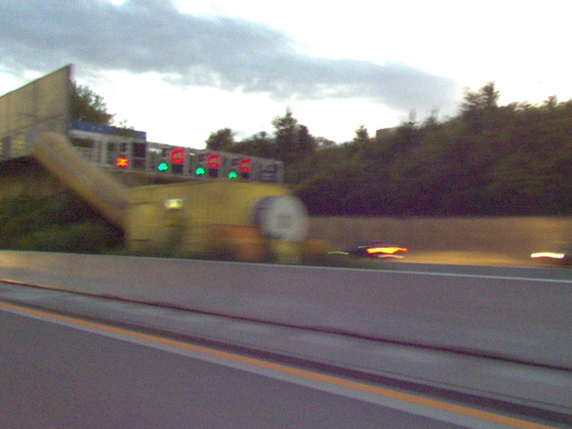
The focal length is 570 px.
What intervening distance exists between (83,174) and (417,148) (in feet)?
114

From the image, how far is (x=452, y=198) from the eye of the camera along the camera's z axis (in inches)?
1650

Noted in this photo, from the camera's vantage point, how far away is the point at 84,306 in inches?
427

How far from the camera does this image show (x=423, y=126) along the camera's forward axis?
5656cm

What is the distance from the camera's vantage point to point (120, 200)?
78.0ft

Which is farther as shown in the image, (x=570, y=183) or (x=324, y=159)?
(x=324, y=159)

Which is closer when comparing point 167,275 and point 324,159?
point 167,275

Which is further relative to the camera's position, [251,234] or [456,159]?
[456,159]

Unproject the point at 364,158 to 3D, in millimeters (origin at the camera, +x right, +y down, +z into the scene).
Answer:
(8106, -5614, 57341)

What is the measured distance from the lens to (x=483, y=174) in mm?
40654

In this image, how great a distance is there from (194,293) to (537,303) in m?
5.94

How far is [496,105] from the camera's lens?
162 ft

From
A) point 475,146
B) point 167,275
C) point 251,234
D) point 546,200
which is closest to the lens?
point 167,275

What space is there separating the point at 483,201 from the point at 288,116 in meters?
33.0

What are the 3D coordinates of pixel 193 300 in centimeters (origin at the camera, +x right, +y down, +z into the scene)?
(-153, 141, 971)

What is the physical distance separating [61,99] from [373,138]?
125ft

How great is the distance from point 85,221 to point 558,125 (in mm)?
33202

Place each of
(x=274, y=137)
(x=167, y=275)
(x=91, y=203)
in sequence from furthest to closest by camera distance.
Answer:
(x=274, y=137) > (x=91, y=203) > (x=167, y=275)

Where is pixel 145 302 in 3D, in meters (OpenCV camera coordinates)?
(-2.54, 1.57, 10.63)

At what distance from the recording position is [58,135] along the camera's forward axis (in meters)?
27.3

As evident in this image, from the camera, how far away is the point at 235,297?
9.03m

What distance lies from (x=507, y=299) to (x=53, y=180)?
27.6m

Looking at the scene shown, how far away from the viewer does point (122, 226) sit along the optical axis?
23.5 m
